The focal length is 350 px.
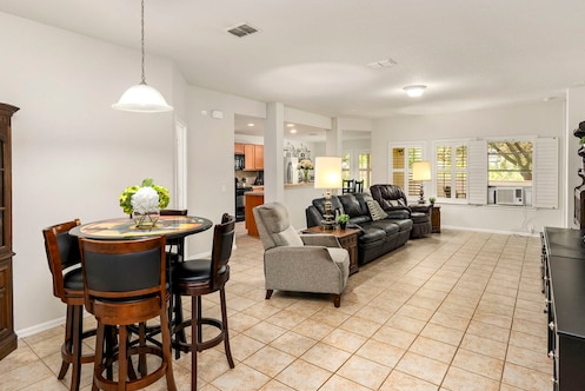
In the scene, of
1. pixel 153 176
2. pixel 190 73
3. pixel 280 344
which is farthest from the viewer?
pixel 190 73

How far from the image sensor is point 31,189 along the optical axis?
2.91 metres

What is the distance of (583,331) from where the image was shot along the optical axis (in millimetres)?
1384

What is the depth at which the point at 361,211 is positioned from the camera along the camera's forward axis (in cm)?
618

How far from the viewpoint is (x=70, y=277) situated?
220 cm

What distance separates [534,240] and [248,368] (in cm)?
663

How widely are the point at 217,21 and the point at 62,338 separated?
3.00m

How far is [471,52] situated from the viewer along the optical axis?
3.91 m

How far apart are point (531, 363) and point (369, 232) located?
264 centimetres

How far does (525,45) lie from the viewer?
3707mm

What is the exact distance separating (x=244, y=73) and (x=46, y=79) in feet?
7.58

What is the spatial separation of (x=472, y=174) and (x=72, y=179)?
7623 millimetres

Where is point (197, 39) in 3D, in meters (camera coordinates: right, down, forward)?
(-0.94, -1.54, 3.32)

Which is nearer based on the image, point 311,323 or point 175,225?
point 175,225

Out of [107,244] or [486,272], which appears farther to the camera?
[486,272]

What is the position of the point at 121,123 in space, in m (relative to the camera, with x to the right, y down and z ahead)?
(-1.76, -0.75, 3.49)

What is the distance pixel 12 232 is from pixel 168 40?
7.21ft

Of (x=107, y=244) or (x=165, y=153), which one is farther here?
(x=165, y=153)

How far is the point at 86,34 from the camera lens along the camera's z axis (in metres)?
3.13

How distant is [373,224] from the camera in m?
5.92

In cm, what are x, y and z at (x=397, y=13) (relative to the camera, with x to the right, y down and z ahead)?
(86, -151, 287)

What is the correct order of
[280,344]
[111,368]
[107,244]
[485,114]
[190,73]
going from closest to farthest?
[107,244]
[111,368]
[280,344]
[190,73]
[485,114]

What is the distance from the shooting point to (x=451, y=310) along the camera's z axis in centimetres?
366
